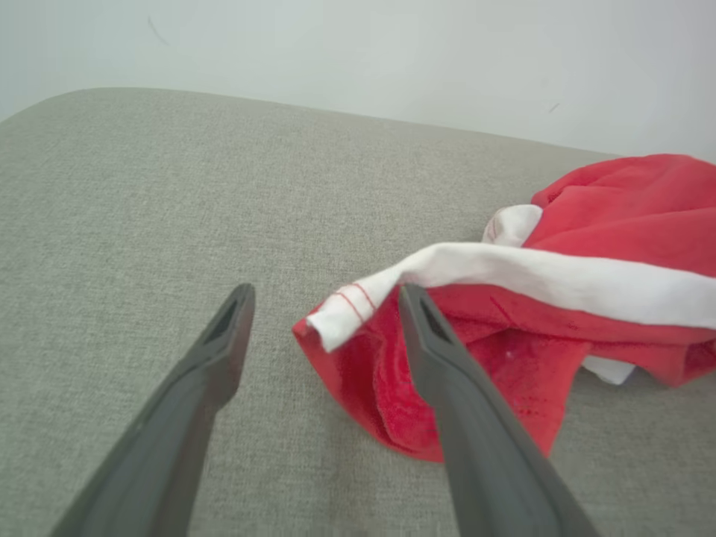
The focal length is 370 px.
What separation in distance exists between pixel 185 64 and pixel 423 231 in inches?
17.20

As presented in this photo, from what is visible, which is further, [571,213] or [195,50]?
[195,50]

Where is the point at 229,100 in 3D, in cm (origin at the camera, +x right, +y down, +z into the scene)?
(-12.5, -16.4, 33.8)

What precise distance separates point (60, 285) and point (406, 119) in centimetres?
49.2

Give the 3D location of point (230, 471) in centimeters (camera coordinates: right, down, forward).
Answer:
(-4.3, 7.0, 12.1)

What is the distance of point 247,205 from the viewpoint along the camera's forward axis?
0.210 m

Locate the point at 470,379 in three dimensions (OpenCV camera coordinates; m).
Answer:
(0.021, 0.021, 0.073)

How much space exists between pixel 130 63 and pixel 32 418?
1.649 feet

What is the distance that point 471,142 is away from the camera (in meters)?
0.352

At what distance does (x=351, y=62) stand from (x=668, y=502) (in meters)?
0.508

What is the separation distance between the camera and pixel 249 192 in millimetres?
220

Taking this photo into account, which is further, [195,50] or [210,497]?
[195,50]

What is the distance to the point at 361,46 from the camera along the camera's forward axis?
464mm

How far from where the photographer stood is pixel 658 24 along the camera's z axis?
478 millimetres

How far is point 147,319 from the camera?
0.490ft

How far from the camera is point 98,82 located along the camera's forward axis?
1.498 feet

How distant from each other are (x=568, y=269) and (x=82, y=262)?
205 millimetres

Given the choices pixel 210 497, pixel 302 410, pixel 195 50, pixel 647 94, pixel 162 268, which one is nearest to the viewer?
pixel 210 497

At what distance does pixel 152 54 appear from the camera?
44.1cm

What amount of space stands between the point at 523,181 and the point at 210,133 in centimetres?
24.8

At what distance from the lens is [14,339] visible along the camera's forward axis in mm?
133

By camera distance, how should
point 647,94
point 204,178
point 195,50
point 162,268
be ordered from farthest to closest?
point 647,94, point 195,50, point 204,178, point 162,268

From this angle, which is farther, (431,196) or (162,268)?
(431,196)
